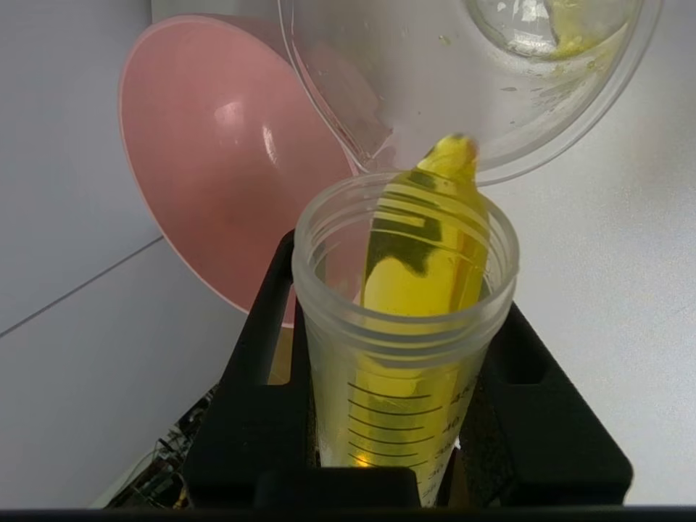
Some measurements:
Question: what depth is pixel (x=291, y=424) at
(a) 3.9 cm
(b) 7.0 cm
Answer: (b)

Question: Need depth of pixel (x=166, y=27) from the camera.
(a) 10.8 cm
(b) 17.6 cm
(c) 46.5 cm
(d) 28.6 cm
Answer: (b)

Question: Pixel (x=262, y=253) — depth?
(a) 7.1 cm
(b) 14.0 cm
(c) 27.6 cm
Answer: (c)

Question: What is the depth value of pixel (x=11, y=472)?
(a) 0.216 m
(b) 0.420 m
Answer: (b)

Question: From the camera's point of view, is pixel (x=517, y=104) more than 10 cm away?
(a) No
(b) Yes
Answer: (b)

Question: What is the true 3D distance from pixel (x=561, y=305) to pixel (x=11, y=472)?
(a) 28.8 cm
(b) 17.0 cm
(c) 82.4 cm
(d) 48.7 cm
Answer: (d)

